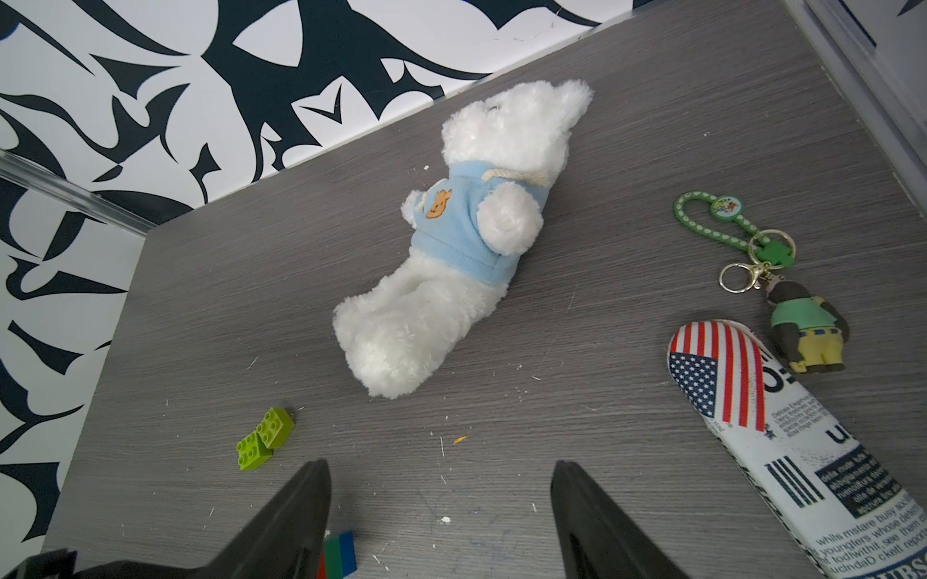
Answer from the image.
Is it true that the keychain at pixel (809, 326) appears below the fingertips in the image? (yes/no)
no
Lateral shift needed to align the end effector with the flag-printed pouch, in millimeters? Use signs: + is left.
-193
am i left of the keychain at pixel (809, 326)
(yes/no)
yes
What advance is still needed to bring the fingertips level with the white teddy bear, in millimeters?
197
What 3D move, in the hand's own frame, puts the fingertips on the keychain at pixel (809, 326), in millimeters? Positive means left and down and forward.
(-247, 31, 128)
